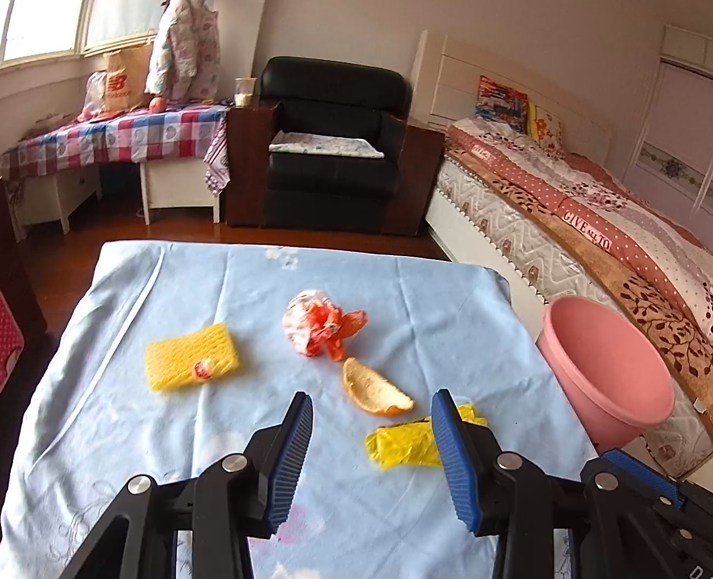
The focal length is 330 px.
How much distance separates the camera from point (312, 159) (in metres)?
1.287

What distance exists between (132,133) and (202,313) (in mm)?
1295

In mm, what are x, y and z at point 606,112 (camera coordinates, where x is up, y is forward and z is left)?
(1542, 1901, -2027)

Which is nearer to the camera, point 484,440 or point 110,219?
point 484,440

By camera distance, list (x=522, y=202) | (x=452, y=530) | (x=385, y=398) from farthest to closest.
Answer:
(x=522, y=202), (x=385, y=398), (x=452, y=530)

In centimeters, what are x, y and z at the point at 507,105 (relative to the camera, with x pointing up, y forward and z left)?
(115.7, 168.7, -90.4)

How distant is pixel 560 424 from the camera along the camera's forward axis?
10.23 inches

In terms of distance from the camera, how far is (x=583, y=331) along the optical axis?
0.427 m

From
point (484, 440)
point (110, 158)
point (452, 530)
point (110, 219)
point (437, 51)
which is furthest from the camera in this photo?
point (437, 51)

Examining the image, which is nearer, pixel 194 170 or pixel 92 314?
pixel 92 314

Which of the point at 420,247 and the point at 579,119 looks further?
the point at 579,119

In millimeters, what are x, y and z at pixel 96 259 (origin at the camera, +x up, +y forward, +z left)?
(154, 1121, 1122)

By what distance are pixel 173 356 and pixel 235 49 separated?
1.890 meters

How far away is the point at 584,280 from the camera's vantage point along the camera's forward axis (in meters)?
0.698

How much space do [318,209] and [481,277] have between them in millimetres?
1095

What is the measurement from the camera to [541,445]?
0.800ft

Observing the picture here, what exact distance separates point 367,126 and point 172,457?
178.3cm

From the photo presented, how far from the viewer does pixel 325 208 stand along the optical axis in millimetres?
1427

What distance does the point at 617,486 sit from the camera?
5.4cm

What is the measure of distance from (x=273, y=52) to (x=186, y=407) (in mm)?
1995

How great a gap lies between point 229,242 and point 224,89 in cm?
97.6

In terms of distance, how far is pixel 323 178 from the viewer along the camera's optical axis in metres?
1.325

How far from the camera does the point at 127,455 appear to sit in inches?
7.11
